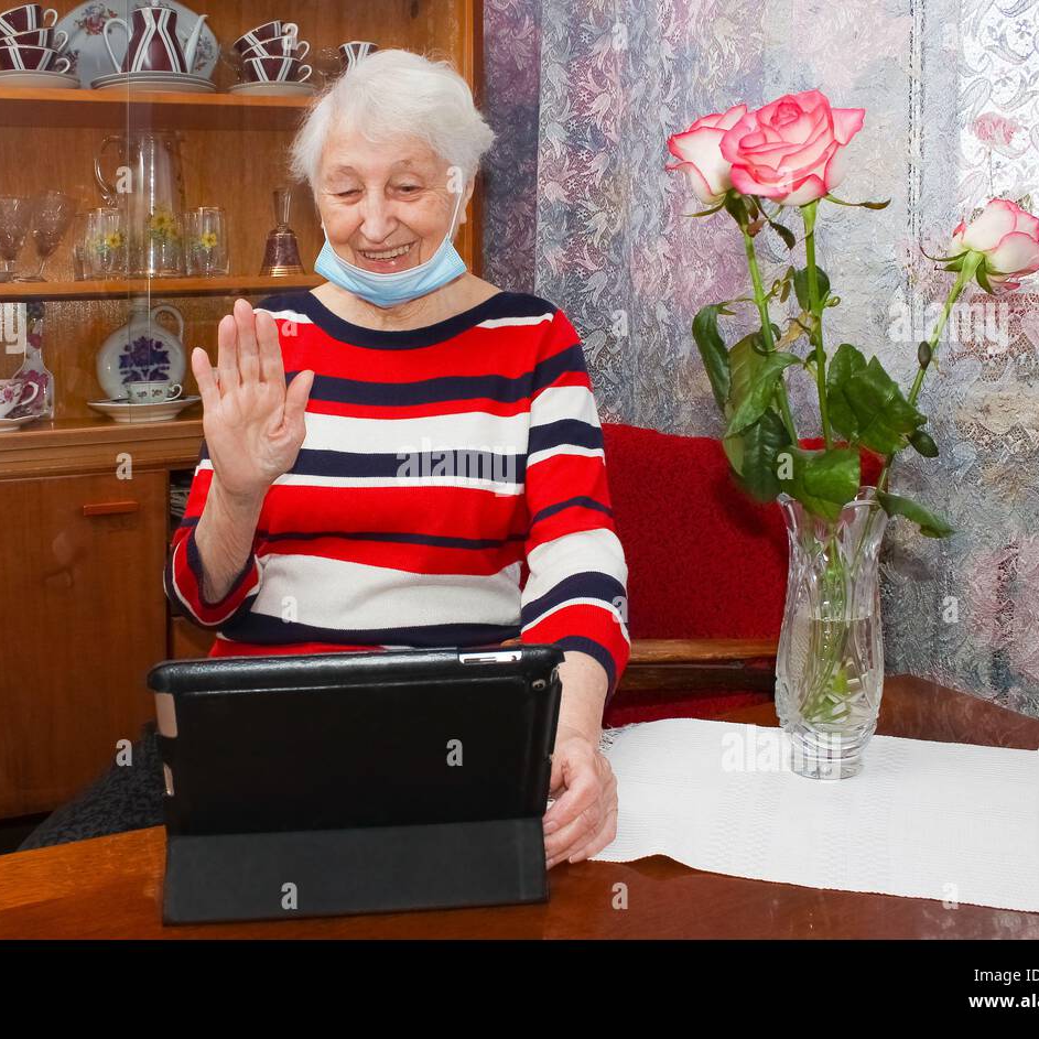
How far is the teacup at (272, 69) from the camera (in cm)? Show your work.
Endpoints: (240, 68), (313, 70)
Actual span ≈ 14.6 cm
Span in the image = √((313 - 240)² + (70 - 68)²) = 73 px
Focal length ≈ 1270 px
Distance = focal length × actual span / span in the image = 1270 × 14.6 / 73 = 254.0 cm
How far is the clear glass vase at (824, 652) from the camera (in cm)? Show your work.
Endpoints: (859, 493), (852, 777)
Actual span ≈ 24.7 cm
Span in the image = √((859 - 852)² + (777 - 493)²) = 284 px
Distance = focal length × actual span / span in the image = 1270 × 24.7 / 284 = 110.5 cm
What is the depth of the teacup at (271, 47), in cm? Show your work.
Endpoints: (242, 51), (310, 53)
Actual span ≈ 13.7 cm
Span in the image = √((310 - 242)² + (53 - 51)²) = 68 px
Distance = focal length × actual span / span in the image = 1270 × 13.7 / 68 = 255.9 cm
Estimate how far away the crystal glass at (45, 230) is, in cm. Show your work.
Endpoints: (56, 190), (41, 280)
Actual span ≈ 17.5 cm
Span in the image = √((56 - 41)² + (280 - 190)²) = 91 px
Distance = focal length × actual span / span in the image = 1270 × 17.5 / 91 = 244.2 cm
